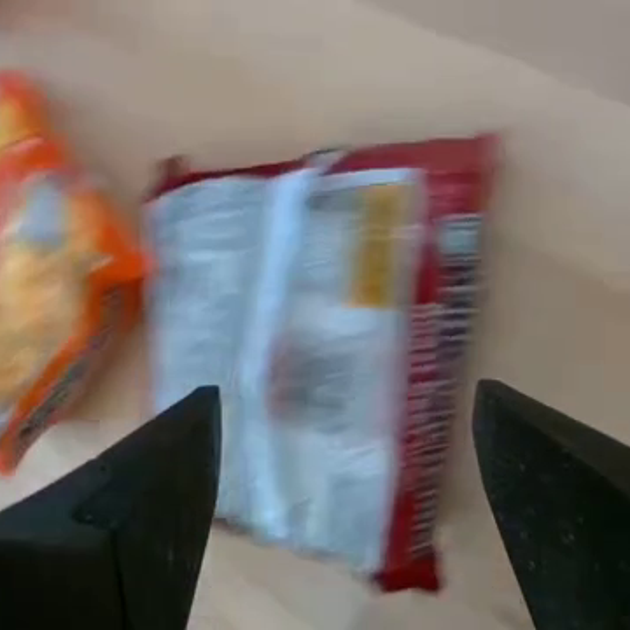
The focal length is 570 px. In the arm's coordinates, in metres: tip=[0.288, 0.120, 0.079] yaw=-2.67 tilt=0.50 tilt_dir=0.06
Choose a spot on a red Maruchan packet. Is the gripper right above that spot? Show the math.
Red Maruchan packet: at (314, 291)
Spot straight below the gripper: (423, 353)
Gap right in the picture ~ -0.031 m
Gap up in the picture ~ 0.016 m
Picture right, in the arm's axes = (cos(yaw), sin(yaw)) = (cos(-2.67), sin(-2.67)) = (-0.891, -0.454)
Picture up, in the arm's axes = (-sin(yaw), cos(yaw)) = (0.454, -0.891)
Move = gap right * picture right + gap up * picture up = -0.031 * (-0.891, -0.454) + 0.016 * (0.454, -0.891) = (0.035, 0.000) m
Goal = tip + move = (0.288, 0.120) + (0.035, 0.000) = (0.323, 0.120) m
Length of the move = sqrt(0.035**2 + 0.000**2) = 0.035 m
Lined up (within 0.02 m)? 0.035 >= 0.02, so no
